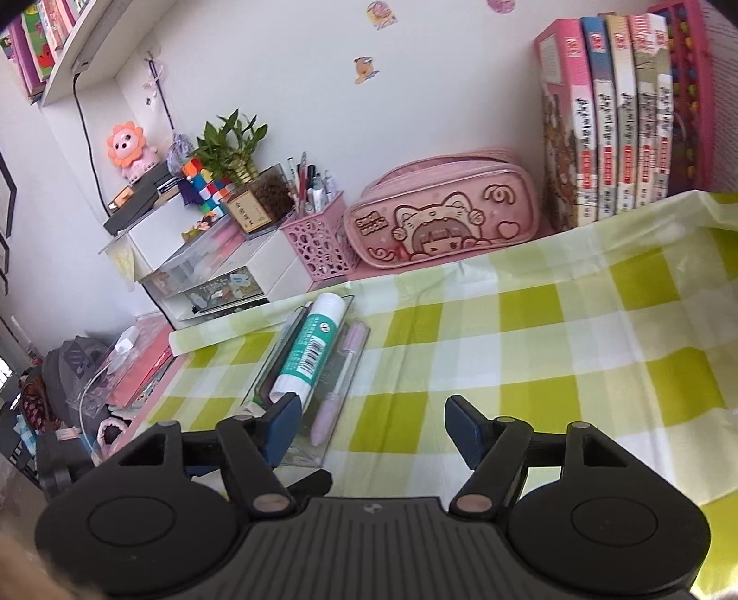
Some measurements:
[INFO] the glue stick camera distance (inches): 10.4
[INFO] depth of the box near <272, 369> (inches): 10.1
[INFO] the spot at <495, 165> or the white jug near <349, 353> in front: white jug not visible
